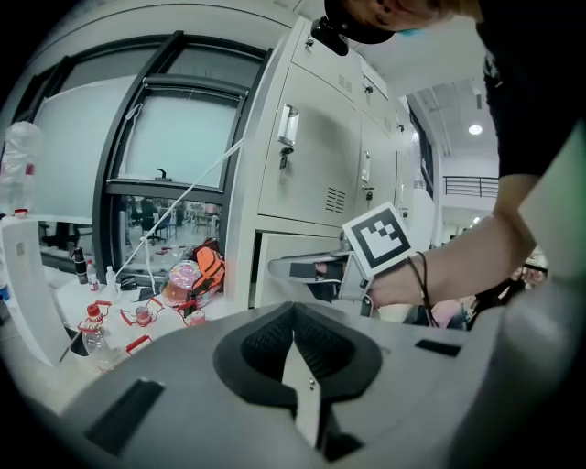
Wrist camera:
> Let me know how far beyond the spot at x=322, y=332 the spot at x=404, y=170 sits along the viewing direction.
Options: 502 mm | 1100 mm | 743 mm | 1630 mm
502 mm
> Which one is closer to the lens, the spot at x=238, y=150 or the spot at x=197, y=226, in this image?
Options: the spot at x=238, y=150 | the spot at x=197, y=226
the spot at x=238, y=150
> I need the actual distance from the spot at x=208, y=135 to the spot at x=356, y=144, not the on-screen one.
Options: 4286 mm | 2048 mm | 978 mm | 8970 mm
978 mm
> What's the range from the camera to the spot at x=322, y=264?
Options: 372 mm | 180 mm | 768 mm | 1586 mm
180 mm
